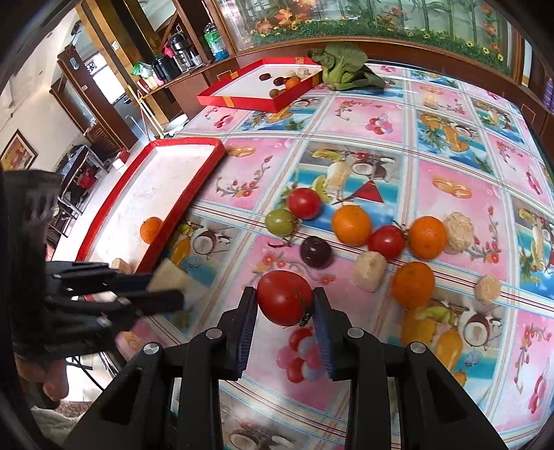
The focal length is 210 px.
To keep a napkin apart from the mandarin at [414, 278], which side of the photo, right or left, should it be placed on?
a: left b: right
a
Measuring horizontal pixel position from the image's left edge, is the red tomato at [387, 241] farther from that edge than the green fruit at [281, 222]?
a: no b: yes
b
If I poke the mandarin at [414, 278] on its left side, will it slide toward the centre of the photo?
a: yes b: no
b
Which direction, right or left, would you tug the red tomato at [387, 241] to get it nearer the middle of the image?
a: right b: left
b
